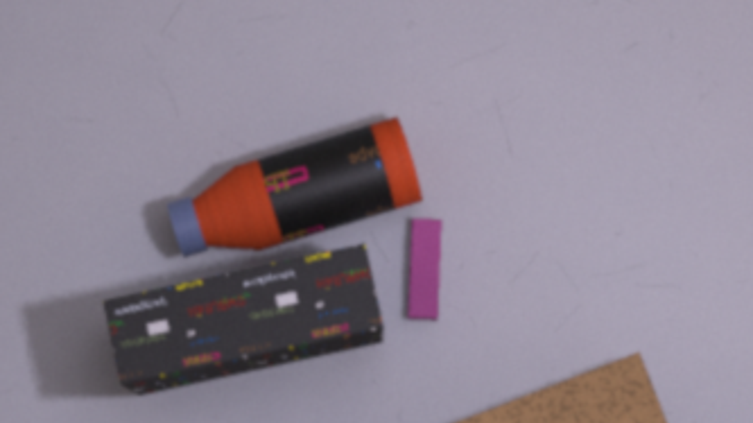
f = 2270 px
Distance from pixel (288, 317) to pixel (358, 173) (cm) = 9.8
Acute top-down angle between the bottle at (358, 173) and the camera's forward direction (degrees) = 71
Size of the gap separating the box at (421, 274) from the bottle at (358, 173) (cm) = 0.7
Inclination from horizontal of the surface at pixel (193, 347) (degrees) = 0
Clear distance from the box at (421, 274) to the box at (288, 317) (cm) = 1.6
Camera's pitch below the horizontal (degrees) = 82
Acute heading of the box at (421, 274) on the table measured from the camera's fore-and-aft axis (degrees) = 1
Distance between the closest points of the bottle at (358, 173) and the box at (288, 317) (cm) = 1.6
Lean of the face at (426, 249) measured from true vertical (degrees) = 90
